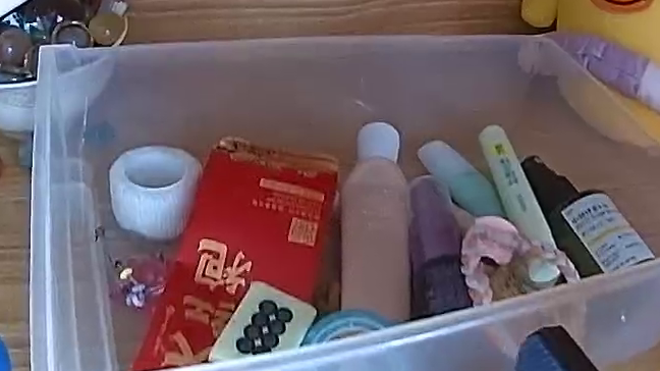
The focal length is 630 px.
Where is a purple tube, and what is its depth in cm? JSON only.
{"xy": [434, 249], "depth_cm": 23.9}
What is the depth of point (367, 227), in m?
0.258
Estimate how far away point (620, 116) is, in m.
0.261
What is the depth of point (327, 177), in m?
0.259
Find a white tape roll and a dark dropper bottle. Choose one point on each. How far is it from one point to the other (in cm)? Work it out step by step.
White tape roll: pixel (149, 193), depth ≈ 25.2 cm
Dark dropper bottle: pixel (587, 218), depth ≈ 24.6 cm
Offset in the image plane ≈ 18.8 cm
Depth offset = 25.2 − 24.6 = 0.6 cm
Distance = √(offset in the image plane² + depth offset²) = √(18.8² + 0.6²) = 18.8 cm
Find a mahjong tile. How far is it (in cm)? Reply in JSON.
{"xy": [266, 322], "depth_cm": 20.2}
